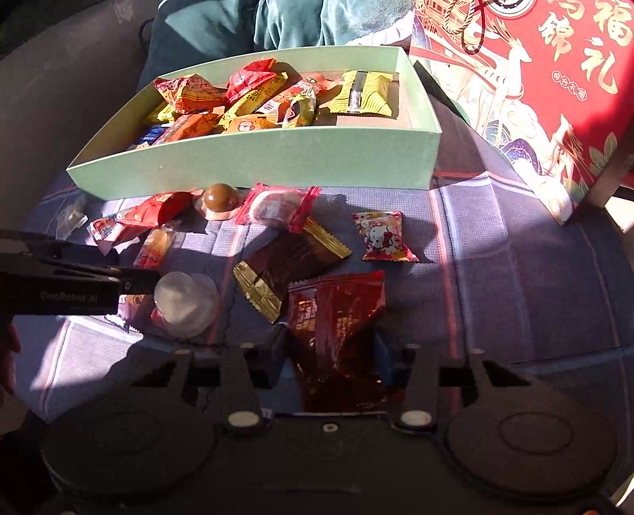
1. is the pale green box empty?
no, it has wrapped snacks in it
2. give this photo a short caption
gripper picking up snacks on a blue checked cloth
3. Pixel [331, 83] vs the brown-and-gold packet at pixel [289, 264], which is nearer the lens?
the brown-and-gold packet at pixel [289, 264]
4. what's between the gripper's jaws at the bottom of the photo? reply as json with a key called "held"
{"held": "dark red foil packet"}
